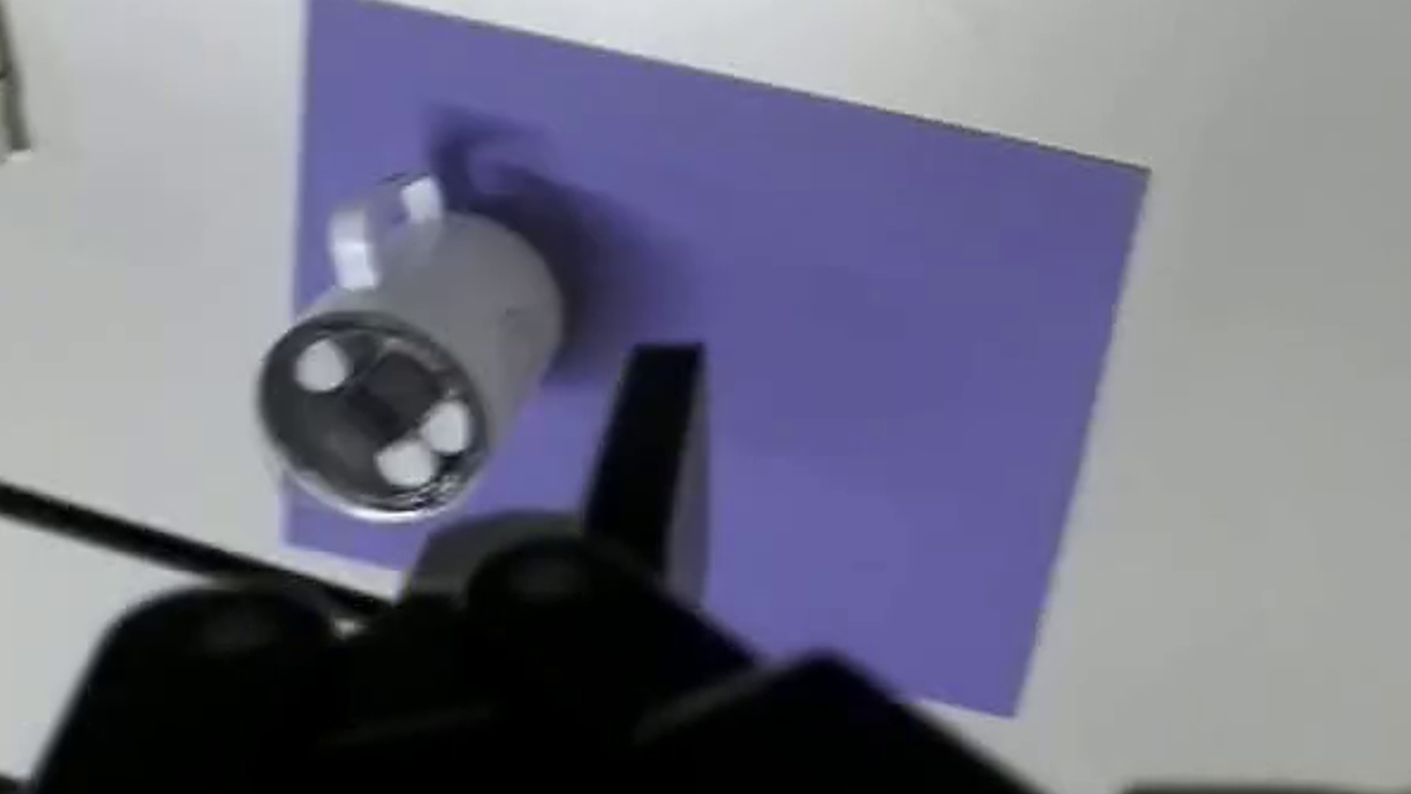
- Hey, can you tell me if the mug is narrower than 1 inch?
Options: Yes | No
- No
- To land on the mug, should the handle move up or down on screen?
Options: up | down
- down
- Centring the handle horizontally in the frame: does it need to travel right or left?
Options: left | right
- right
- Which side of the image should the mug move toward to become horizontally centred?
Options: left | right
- right
